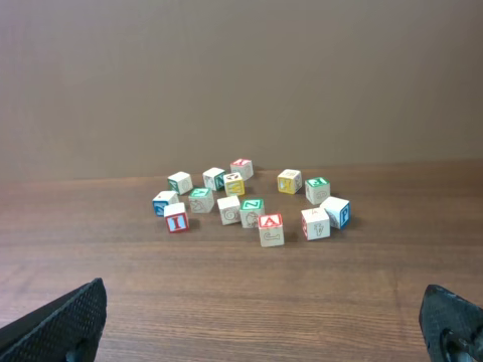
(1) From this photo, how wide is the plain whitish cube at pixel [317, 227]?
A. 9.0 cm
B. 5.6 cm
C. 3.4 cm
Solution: C. 3.4 cm
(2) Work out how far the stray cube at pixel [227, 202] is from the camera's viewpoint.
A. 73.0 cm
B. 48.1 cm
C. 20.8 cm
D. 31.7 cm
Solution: B. 48.1 cm
